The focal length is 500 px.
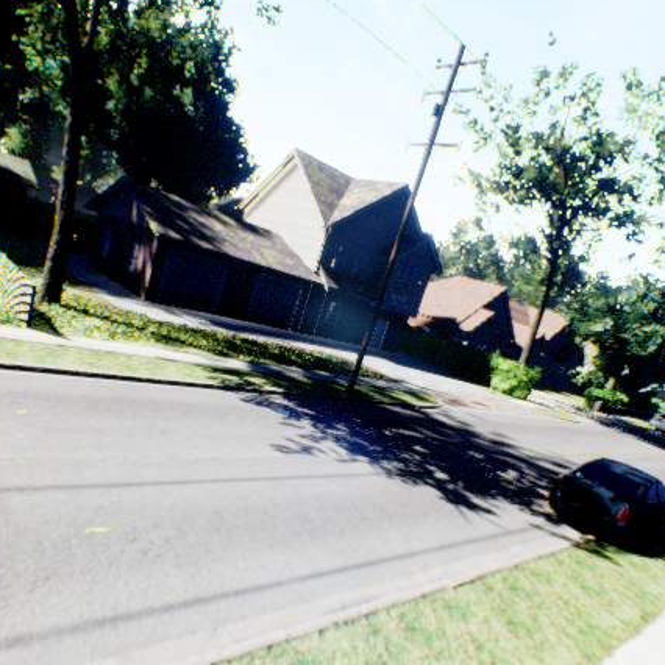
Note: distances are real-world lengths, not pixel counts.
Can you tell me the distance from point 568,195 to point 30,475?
32.8 meters

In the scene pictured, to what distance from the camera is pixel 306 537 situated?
7.45m

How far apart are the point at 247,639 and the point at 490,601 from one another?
3.88 meters

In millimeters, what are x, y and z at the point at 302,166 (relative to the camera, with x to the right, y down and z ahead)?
(-1982, -10644, 34147)

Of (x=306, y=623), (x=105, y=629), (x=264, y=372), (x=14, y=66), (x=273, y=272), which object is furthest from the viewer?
(x=14, y=66)

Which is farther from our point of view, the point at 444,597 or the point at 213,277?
the point at 213,277

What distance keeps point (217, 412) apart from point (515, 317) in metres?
48.4

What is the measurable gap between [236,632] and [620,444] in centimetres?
2929

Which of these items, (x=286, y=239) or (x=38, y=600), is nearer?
(x=38, y=600)

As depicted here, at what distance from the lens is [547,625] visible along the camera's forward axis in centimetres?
680

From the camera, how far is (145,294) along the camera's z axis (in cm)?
2598

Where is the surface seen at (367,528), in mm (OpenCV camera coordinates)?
(613, 3434, 8374)

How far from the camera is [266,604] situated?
564 cm

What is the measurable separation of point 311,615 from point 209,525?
82.6 inches

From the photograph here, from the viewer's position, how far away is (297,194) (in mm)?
34906

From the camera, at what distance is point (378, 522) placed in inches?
344

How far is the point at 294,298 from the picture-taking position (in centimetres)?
3196

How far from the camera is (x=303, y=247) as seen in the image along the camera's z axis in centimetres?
3348

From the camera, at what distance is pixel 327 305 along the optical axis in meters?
33.7

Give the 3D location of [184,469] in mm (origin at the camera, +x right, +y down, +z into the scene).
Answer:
(-2580, 2409, 8525)

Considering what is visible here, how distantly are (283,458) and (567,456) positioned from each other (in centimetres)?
1444

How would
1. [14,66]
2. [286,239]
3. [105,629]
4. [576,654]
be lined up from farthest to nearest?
[14,66]
[286,239]
[576,654]
[105,629]

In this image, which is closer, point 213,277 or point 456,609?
point 456,609
